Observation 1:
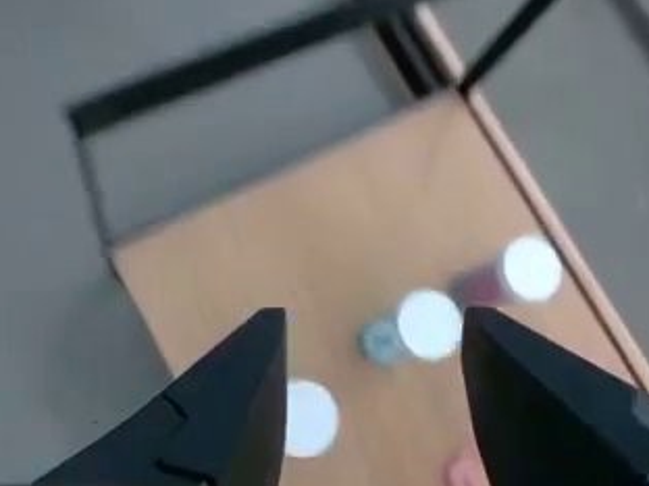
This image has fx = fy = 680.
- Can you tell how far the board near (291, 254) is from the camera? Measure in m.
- 0.317 metres
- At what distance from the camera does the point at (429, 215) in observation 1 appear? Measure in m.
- 0.336 metres
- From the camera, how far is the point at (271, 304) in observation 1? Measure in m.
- 0.308 metres
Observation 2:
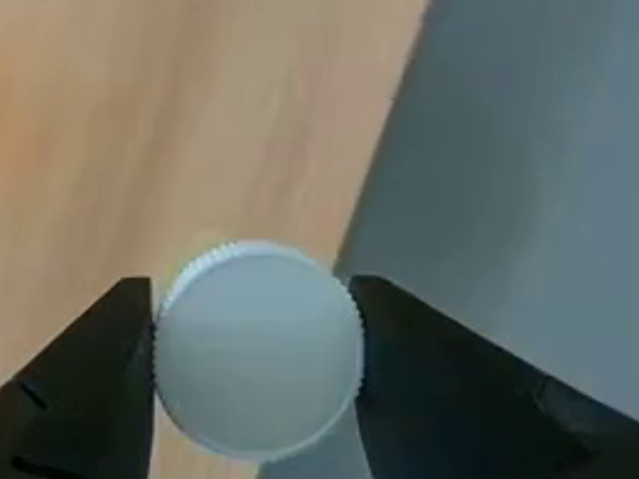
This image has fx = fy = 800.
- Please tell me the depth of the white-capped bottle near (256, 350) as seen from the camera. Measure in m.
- 0.097 metres
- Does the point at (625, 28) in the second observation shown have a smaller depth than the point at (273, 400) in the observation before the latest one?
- no
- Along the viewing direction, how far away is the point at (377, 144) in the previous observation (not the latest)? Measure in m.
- 0.342 metres
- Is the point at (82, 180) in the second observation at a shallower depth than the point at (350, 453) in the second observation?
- yes
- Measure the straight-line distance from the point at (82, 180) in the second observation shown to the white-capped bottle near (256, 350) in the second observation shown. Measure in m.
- 0.155 metres
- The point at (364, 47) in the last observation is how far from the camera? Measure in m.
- 0.225 metres
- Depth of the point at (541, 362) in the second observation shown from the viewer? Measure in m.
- 0.285 metres
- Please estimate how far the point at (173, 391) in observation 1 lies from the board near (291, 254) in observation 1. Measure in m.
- 0.241 metres
